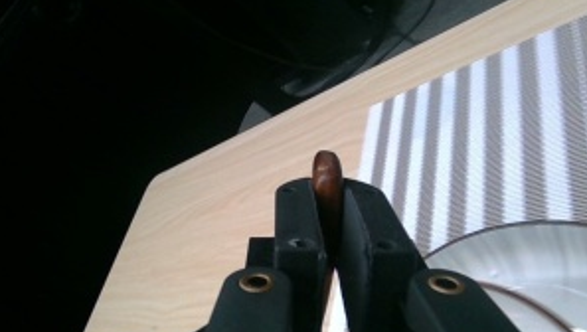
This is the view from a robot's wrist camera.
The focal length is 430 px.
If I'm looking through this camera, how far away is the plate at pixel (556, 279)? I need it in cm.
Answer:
approximately 19.8 centimetres
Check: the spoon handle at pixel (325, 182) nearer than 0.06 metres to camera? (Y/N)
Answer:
N
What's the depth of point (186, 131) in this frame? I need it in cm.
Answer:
approximately 146.5 centimetres
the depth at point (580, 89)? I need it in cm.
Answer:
approximately 25.4 centimetres
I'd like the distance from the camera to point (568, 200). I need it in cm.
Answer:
approximately 22.6 centimetres
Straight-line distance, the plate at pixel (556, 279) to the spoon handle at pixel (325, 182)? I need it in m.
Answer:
approximately 0.155 metres
